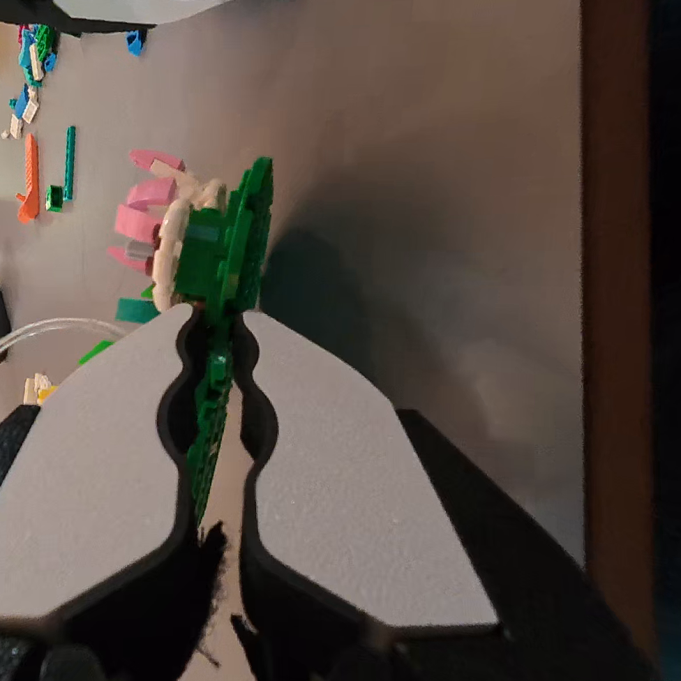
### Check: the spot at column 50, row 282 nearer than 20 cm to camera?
No.

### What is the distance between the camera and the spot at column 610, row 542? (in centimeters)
~12.8 cm.

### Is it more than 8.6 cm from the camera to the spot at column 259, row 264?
Yes.

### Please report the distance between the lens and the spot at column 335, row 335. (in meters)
~0.175 m.

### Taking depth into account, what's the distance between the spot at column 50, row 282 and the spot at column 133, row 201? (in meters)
~0.268 m.

